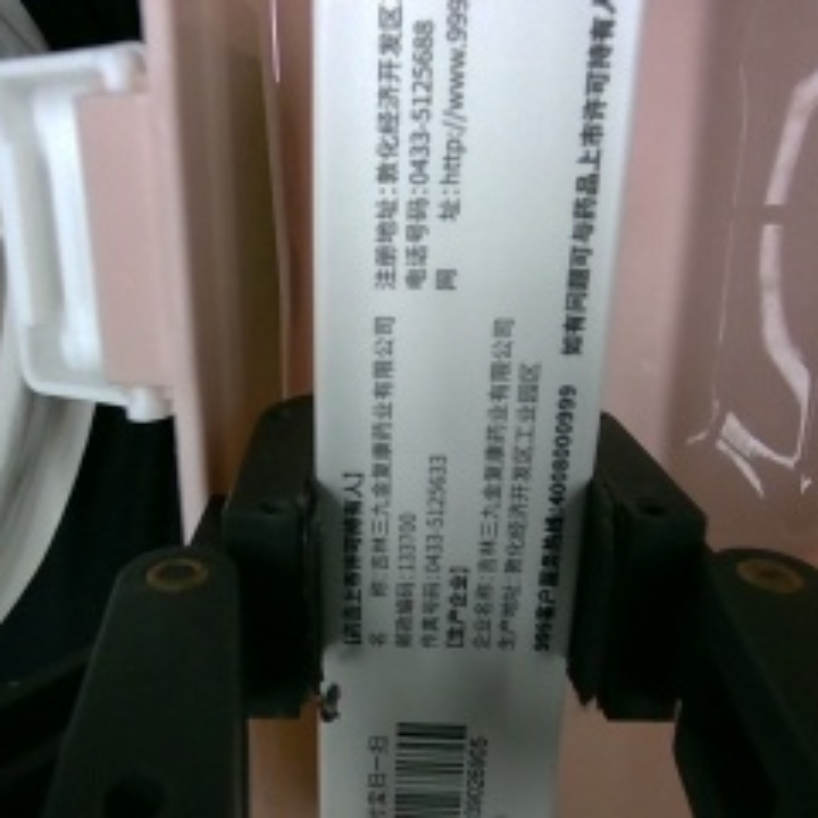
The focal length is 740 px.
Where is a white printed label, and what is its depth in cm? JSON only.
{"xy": [472, 93], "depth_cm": 5.8}
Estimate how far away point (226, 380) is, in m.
0.09
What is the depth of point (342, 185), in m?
0.06
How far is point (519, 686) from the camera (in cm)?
7.5
